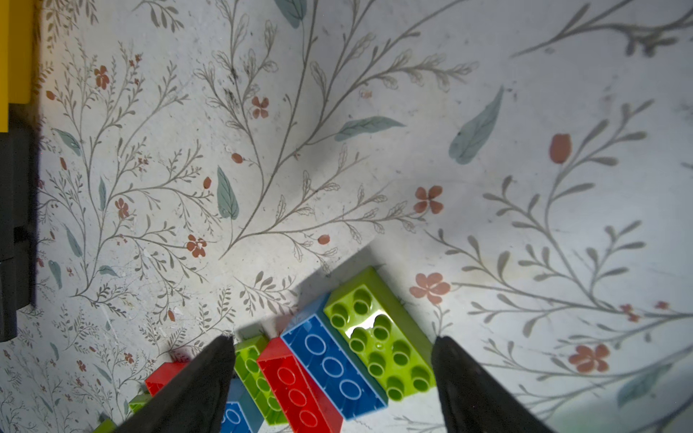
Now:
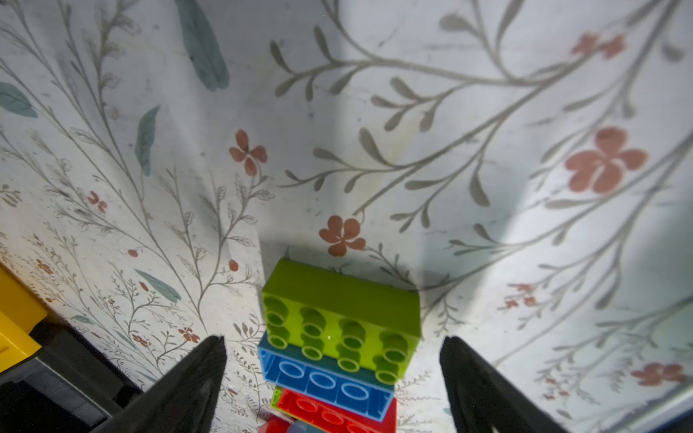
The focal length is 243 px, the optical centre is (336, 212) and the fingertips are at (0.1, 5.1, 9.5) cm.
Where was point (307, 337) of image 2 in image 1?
[367, 334]
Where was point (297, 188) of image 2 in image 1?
[436, 242]
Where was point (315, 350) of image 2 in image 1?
[363, 345]
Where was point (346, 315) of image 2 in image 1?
[407, 339]
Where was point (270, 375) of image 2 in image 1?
[289, 337]
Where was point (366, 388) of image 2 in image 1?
[365, 392]
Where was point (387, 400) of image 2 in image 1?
[373, 409]
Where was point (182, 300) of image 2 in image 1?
[233, 221]
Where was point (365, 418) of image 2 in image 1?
[333, 412]
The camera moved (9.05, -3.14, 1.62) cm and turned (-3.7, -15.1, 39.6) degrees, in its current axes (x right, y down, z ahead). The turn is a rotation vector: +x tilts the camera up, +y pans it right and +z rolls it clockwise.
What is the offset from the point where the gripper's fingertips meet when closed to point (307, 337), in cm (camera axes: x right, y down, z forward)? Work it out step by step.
Match in image 1: (367, 334)
Lens distortion: small
Without the rotation = (367, 334) rotated by (3.7, 15.1, -39.6) degrees = (504, 255)
Disparity in x = 504 − 307 = 197 px
Pixels from centre = 504 − 336 = 168 px
Depth = (focal length × move right − pixels from centre × move ahead) / disparity = (243 × 9.05 − 168 × 1.62) / 197 = (2199.15 − 272.16) / 197 = 1926.99 / 197 = 9.8 cm
Right of the camera ≈ -1.1 cm
Down from the camera ≈ 4.7 cm
Offset = (right, down, depth) − fingertips = (-1.1, 4.7, 9.8) − (0.1, 5.1, 9.5) = (-1.2, -0.4, 0.3) cm
Would closing now pinch that exact spot? yes
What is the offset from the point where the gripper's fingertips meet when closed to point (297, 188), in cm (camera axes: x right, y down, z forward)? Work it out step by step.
Match in image 1: (436, 242)
Lens distortion: small
Without the rotation = (436, 242) rotated by (3.7, 15.1, -39.6) degrees = (507, 125)
Disparity in x = 507 − 297 = 210 px
Pixels from centre = 507 − 336 = 171 px
Depth = (focal length × move right − pixels from centre × move ahead) / disparity = (243 × 9.05 − 171 × 1.62) / 210 = (2199.15 − 277.02) / 210 = 1922.13 / 210 = 9.2 cm
Right of the camera = (x − centre x) × depth / focal length = (297 − 336) × 9.2 / 243 = -1.5 cm
Down from the camera = (y − centre y) × depth / focal length = (188 − 212) × 9.2 / 243 = -0.9 cm
Offset = (right, down, depth) − fingertips = (-1.5, -0.9, 9.2) − (0.1, 5.1, 9.5) = (-1.6, -6.0, -0.3) cm
Would closing now pinch that exact spot? no
